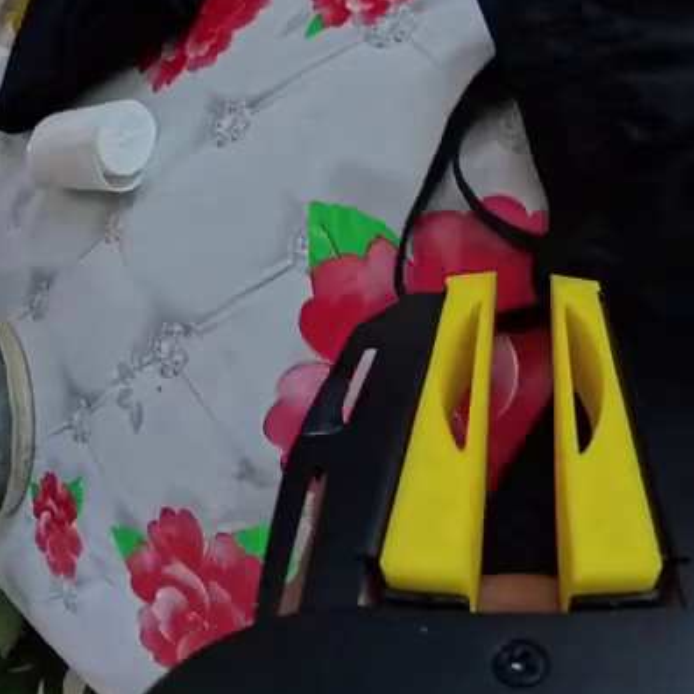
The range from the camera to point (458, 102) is 21.2 centimetres.
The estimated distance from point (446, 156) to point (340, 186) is 5.6 centimetres.
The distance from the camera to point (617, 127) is 15.2 centimetres.
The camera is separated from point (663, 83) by 13.9 centimetres.
